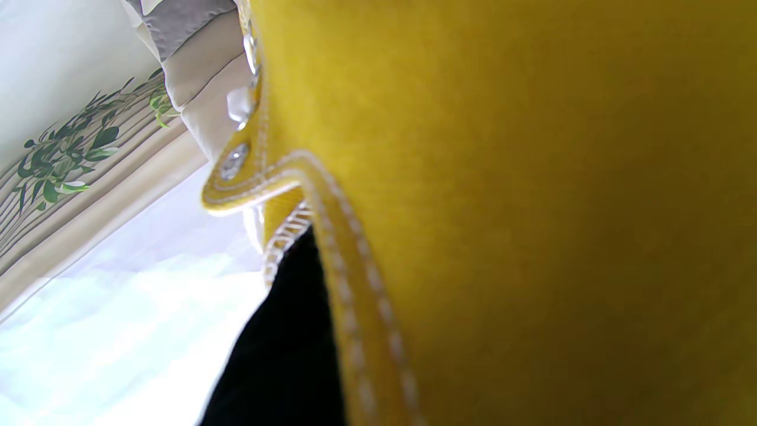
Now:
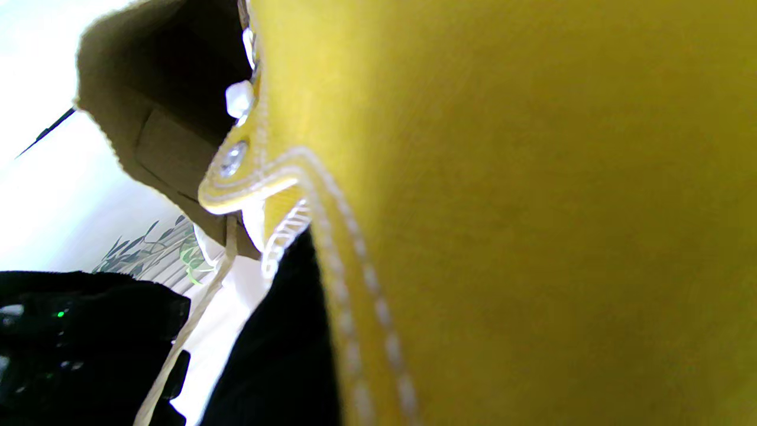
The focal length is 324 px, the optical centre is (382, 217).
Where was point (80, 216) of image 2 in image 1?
[57, 70]
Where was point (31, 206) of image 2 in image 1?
[9, 58]
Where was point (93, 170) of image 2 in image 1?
[67, 23]
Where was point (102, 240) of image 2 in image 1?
[79, 95]
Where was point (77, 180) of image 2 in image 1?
[52, 32]
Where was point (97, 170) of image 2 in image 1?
[72, 23]
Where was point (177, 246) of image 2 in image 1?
[147, 97]
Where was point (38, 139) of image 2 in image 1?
out of view
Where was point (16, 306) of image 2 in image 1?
out of view
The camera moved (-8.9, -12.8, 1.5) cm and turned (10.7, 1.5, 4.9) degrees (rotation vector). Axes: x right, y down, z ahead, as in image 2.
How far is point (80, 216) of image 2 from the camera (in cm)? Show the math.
Match in image 1: (57, 70)
Lens distortion: too large to triangulate
Depth ≈ 72.9 cm
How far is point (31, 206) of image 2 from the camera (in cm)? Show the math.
Match in image 1: (9, 58)
Lens distortion: too large to triangulate
Depth ≈ 73.5 cm
